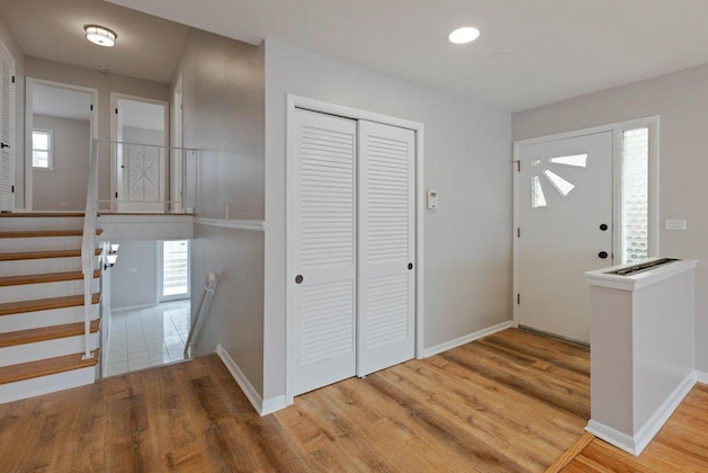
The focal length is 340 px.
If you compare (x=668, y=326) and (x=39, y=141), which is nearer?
(x=668, y=326)

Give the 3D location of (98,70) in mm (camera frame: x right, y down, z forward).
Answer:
(-3990, -2595, 5349)

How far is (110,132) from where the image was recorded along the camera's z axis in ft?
17.8

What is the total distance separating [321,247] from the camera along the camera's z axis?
2.58 meters

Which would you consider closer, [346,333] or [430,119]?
[346,333]

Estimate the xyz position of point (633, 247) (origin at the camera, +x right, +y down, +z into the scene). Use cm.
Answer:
(260, 10, 318)

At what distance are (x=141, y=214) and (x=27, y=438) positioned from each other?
246 cm

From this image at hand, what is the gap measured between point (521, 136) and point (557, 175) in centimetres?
62

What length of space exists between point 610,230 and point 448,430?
8.34ft

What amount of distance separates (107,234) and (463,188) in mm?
3870

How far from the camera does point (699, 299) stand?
2.78m

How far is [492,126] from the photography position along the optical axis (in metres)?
3.84

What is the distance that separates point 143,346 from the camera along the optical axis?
541cm

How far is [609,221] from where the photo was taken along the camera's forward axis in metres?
3.29

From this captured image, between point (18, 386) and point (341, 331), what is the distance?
7.33 ft

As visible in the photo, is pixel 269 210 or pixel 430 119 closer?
pixel 269 210

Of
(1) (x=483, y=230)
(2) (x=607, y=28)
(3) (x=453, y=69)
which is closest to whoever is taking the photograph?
(2) (x=607, y=28)

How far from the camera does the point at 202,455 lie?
188 cm

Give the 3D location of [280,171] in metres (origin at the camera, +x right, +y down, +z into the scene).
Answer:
(-0.50, -0.44, 2.34)

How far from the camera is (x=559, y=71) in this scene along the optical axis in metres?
2.86

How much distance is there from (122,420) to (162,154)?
549 centimetres

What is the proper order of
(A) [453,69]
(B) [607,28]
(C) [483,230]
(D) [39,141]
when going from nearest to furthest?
(B) [607,28]
(A) [453,69]
(C) [483,230]
(D) [39,141]

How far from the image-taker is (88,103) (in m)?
6.49
